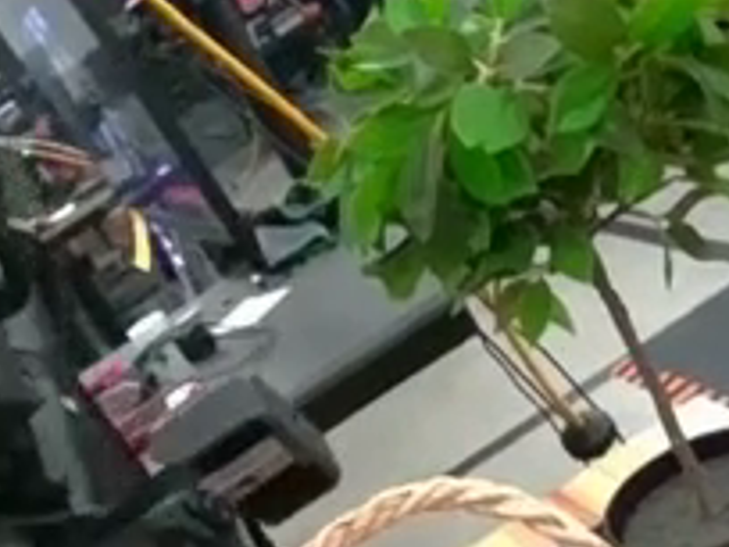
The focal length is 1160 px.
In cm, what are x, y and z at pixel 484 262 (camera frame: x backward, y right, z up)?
(-55.6, 5.4, 0.3)

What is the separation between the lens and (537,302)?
0.59 m

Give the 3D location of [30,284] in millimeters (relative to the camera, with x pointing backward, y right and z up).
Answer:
(-373, -111, -3)

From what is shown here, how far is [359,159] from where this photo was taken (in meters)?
0.55

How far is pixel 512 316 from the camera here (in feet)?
1.94

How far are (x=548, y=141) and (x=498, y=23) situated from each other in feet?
0.19

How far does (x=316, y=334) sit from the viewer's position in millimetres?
1180

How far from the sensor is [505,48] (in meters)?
0.52

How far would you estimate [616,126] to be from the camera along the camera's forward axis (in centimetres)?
52.6

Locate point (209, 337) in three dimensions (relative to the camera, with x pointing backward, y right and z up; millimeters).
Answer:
(-1341, -184, -76)

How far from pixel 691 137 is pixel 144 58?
26.06 inches

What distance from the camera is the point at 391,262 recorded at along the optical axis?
576mm

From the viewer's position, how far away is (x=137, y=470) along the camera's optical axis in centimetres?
37.1

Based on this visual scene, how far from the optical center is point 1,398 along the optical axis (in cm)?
29.8

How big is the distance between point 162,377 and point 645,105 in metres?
0.87
